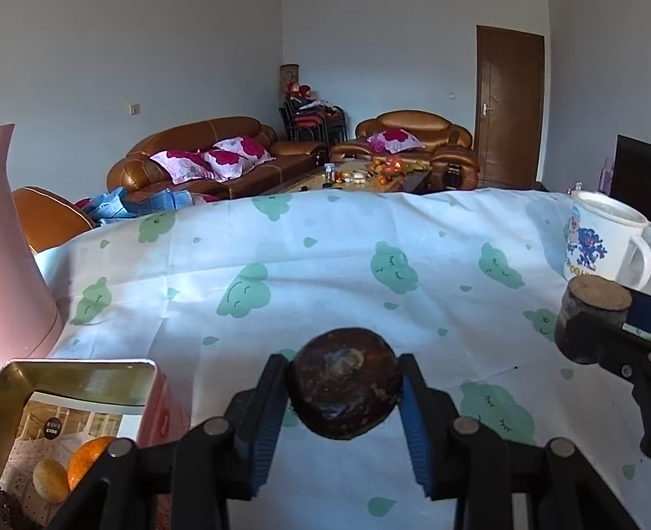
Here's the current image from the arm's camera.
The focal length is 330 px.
what is distance between the open metal tin at pixel column 81, row 369 and point column 584, row 112
[centimeters] Format: JSON -> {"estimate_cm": 375.9}
what is distance of point column 590, row 449 to the camera
[centimeters] Format: JSON -> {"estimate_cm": 12.7}
How far off is point column 476, row 142 from whoever took this picture (centimeters)? Format: JSON -> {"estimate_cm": 365.6}
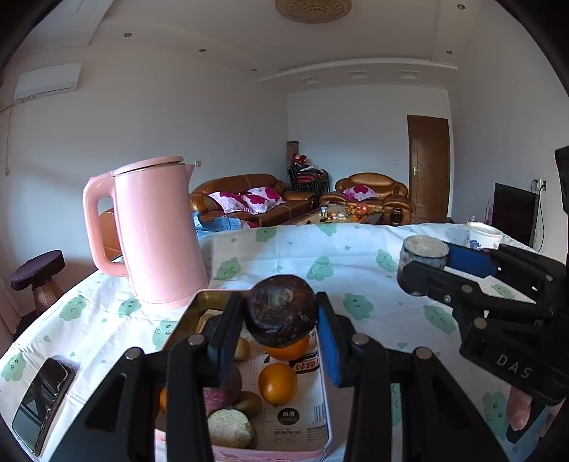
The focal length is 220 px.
what is distance between the tin tray at pixel column 322, row 399 and the dark fruit at pixel column 281, row 315
[centimeters] Format: JSON -> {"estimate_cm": 13.0}
what is distance of point column 384, row 85 to the camera
[centimeters] Format: JSON -> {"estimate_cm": 310.7}
How far off is the dark fruit at pixel column 281, row 315 from whoever took this picture (centimeters)? Format: JSON -> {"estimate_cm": 9.8}
